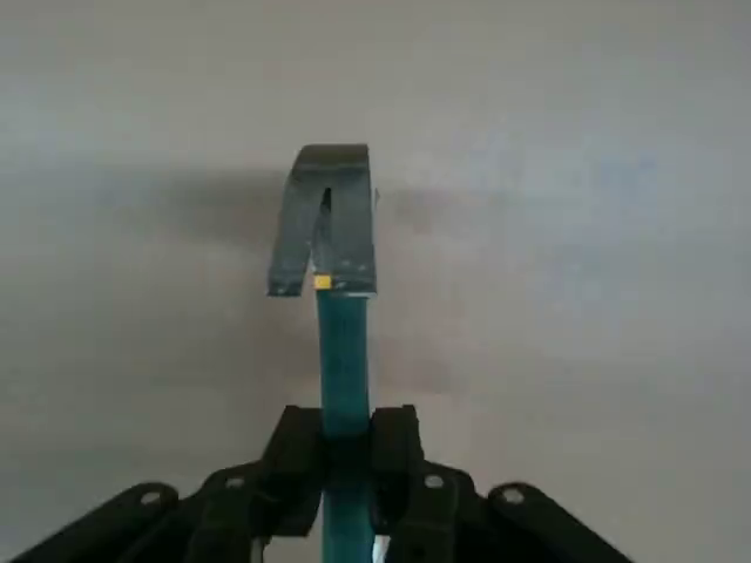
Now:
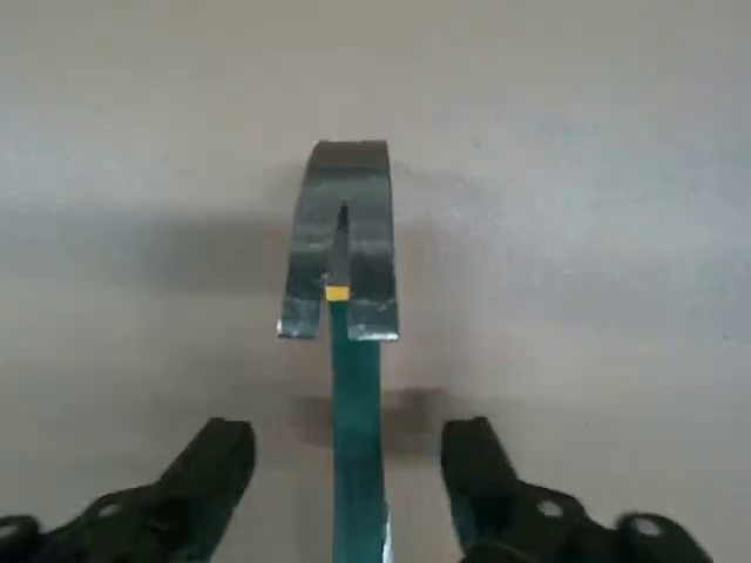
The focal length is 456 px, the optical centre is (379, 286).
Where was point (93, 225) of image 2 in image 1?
[110, 221]
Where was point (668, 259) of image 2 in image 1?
[554, 253]
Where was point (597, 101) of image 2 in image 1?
[502, 129]
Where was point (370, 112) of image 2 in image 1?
[324, 135]
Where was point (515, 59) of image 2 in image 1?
[438, 94]
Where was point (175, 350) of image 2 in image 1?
[176, 317]
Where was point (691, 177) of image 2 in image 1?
[574, 189]
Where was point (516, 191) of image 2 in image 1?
[438, 199]
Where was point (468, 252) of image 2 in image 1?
[401, 245]
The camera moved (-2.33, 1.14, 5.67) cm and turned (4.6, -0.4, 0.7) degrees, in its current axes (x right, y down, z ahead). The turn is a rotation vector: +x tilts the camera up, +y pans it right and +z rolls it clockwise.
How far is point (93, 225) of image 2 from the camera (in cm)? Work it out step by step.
Match in image 1: (110, 221)
Lens distortion: small
Corrected for the turn = (110, 221) rotated by (-4.6, 0.4, -0.7) degrees = (116, 261)
Parallax in y = 261 − 225 = 36 px
Pixels from centre = 261 − 286 = -25 px
Depth = (focal length × move down − pixels from centre × move ahead) ÷ parallax = (456 × 1.14 − (-25) × 5.67) ÷ 36 = (519.84 − (-141.75)) ÷ 36 = 661.59 ÷ 36 = 18.4 cm
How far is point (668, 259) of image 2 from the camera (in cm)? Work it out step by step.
Match in image 1: (554, 253)
Lens distortion: small
Corrected for the turn = (554, 253) rotated by (-4.6, 0.4, -0.7) degrees = (557, 287)
Parallax in x = 557 − 668 = -111 px
Pixels from centre = 557 − 379 = 178 px
Depth = (focal length × move right − pixels from centre × move ahead) ÷ parallax = (456 × (-2.33) − 178 × 5.67) ÷ (-111) = (-1062.48 − 1009.26) ÷ (-111) = -2071.74 ÷ (-111) = 18.7 cm
